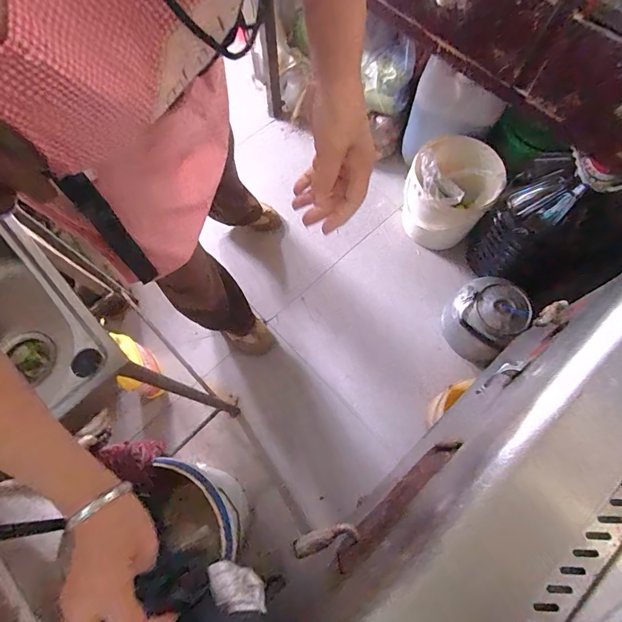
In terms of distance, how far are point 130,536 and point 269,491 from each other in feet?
2.531

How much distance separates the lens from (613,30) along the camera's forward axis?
1.838ft

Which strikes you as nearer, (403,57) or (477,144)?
(477,144)

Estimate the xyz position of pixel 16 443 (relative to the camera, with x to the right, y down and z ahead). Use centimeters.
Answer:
(-28.6, 12.9, 37.8)

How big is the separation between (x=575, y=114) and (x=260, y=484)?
115.6 centimetres

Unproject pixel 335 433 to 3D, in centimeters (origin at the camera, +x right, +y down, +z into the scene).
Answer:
(7.1, 35.0, 111.4)

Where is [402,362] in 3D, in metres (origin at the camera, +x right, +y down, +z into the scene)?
(0.286, 0.161, 1.212)

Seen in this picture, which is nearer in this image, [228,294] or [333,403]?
[228,294]

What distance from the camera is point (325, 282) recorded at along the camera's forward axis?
131.3 cm

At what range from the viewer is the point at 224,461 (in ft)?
3.579

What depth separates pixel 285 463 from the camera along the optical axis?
3.588ft

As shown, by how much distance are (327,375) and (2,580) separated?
813 millimetres

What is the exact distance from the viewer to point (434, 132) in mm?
1213

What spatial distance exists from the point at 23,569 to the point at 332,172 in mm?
807

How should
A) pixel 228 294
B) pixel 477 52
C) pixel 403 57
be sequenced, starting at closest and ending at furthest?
pixel 477 52 < pixel 228 294 < pixel 403 57

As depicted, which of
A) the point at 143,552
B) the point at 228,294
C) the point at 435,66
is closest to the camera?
the point at 143,552

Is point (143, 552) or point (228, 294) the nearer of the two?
point (143, 552)

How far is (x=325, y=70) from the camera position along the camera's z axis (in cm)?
36.2

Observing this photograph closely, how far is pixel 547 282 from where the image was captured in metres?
1.070

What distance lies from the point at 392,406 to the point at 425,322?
309 mm

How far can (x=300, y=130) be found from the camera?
1.484 meters

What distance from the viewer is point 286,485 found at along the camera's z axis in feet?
3.513

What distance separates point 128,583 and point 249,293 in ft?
3.163
